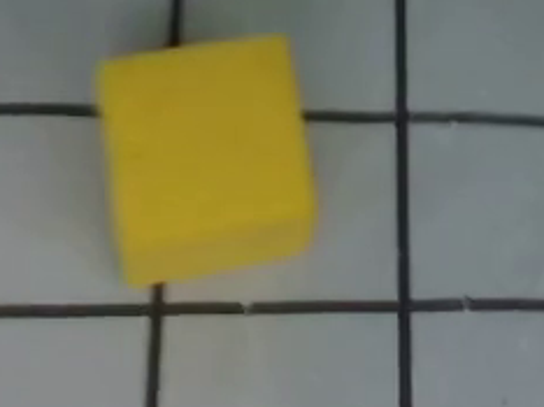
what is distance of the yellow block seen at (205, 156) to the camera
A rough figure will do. 26 cm.
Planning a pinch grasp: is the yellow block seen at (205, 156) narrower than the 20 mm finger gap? No.
